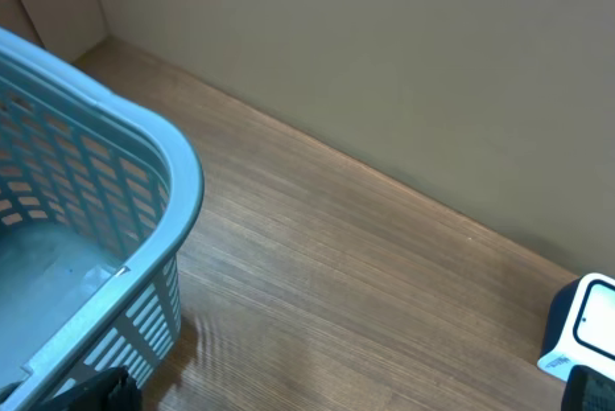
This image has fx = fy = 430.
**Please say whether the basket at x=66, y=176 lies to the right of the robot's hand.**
No

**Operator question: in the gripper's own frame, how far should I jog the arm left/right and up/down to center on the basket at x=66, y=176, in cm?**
25.5 centimetres to the left, then 4.5 centimetres down

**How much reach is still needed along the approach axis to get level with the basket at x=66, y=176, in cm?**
29.6 centimetres

